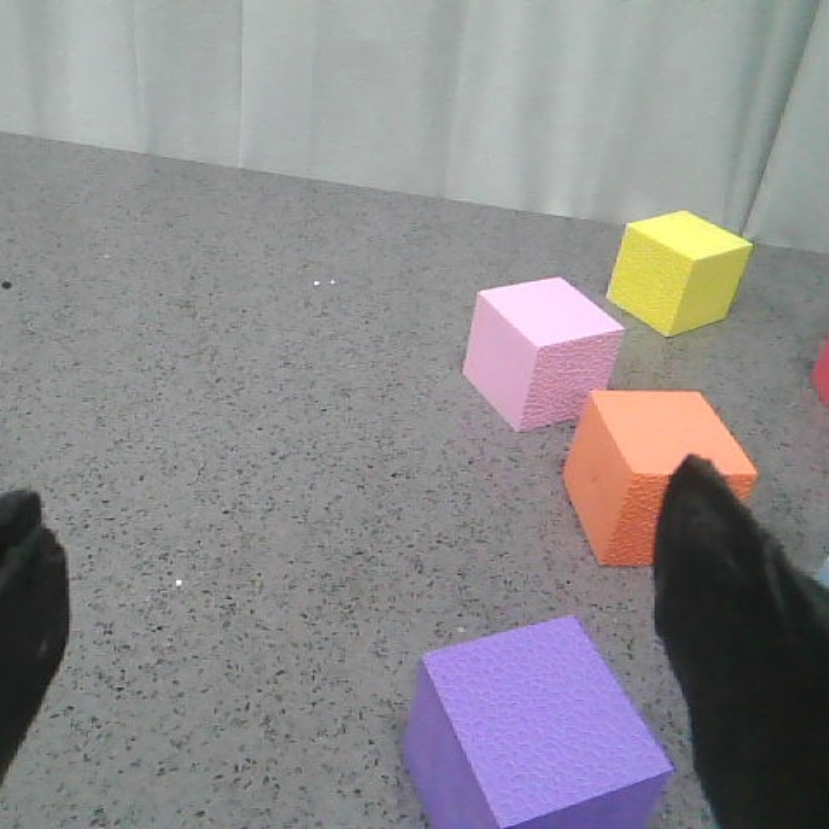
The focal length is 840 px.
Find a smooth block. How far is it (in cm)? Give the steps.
Location: (527, 734)
Endpoints: (410, 722), (643, 722)
Apparent size = 643 - 410 = 233 px
True size: about 7.8 cm
Distance = focal length * true size / apparent size = 840 * 7.8 / 233 = 28.1 cm
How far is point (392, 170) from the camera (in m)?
0.738
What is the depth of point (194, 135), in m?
0.745
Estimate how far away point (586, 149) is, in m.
0.708
